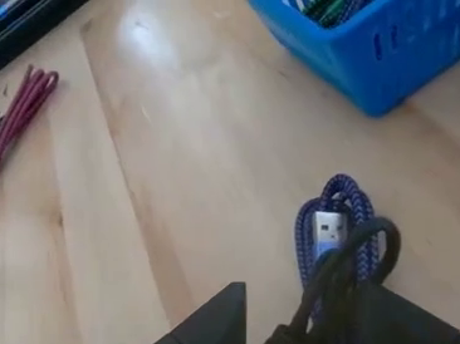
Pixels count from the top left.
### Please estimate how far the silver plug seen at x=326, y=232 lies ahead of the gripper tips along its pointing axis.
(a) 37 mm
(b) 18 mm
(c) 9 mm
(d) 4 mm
(a) 37 mm

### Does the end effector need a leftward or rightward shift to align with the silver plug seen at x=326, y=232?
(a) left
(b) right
(b) right

